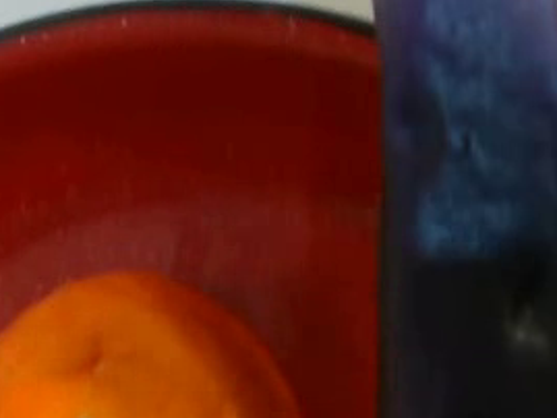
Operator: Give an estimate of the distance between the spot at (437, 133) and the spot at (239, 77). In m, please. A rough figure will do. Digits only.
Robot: 0.10
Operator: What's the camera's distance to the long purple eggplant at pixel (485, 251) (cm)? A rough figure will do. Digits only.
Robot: 16
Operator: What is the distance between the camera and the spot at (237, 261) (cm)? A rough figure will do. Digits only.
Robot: 28
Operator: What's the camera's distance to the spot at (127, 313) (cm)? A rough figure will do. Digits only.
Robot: 24
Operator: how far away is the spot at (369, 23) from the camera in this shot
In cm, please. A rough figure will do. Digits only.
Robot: 25
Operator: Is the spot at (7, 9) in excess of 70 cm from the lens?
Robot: Nope.
